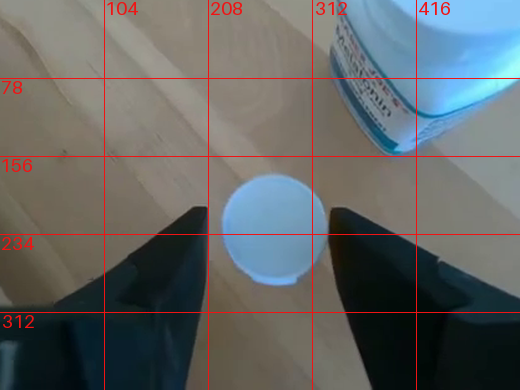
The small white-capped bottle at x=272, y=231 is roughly 25 mm across.
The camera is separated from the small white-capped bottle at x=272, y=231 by 98 mm.
